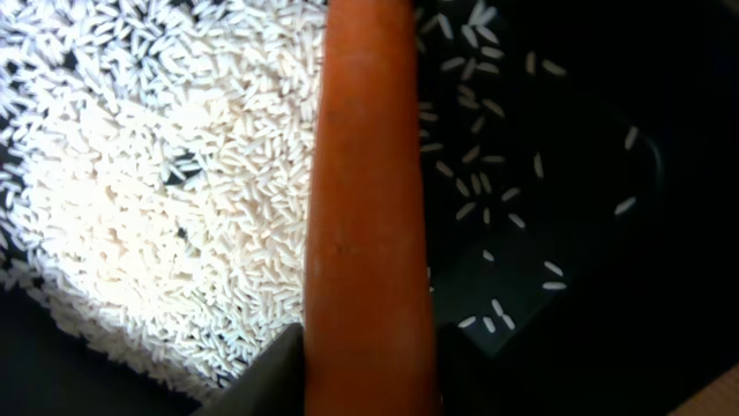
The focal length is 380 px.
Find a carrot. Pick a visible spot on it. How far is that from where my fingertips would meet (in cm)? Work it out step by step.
Where the fingertips would meet: at (368, 341), depth ~ 9.5 cm
Carrot: at (371, 353), depth ~ 6.9 cm
Forward = object depth - fingertip depth = 6.9 - 9.5 = -2.6 cm
Right of the fingertips ~ 0.1 cm
Down from the fingertips ~ -0.7 cm
Total distance = sqrt(forward**2 + right**2 + down**2) = sqrt((-2.6)**2 + 0.1**2 + (-0.7)**2) = 2.7 cm
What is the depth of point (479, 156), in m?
0.107
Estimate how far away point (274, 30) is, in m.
0.100
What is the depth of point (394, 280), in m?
0.072
